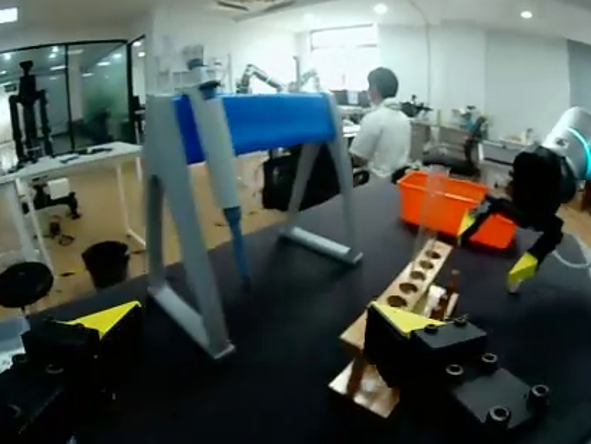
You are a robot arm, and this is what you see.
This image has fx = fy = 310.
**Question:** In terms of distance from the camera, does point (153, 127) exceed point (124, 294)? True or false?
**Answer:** false

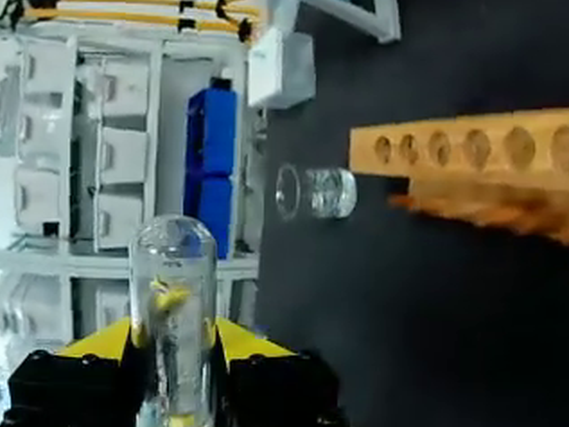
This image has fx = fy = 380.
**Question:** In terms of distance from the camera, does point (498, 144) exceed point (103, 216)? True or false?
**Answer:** false

